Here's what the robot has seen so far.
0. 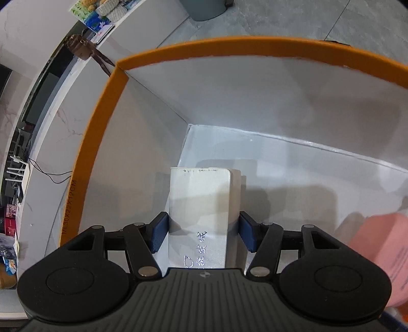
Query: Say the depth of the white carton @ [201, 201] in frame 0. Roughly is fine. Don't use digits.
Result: Fourteen centimetres
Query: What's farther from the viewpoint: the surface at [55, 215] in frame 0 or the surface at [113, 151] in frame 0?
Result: The surface at [55, 215] in frame 0
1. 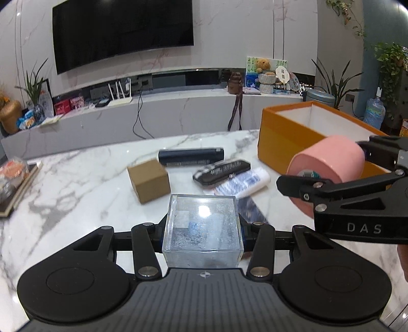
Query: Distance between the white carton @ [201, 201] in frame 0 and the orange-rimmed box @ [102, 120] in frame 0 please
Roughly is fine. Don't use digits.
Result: Nine centimetres
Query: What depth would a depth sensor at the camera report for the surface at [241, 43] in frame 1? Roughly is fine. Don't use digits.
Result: One hundred twenty-eight centimetres
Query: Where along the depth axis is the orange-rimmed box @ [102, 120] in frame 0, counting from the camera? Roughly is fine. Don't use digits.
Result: Twelve centimetres
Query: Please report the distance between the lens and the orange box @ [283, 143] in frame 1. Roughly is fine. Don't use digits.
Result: Thirty-two centimetres
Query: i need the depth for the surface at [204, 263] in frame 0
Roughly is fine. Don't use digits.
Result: Thirteen centimetres
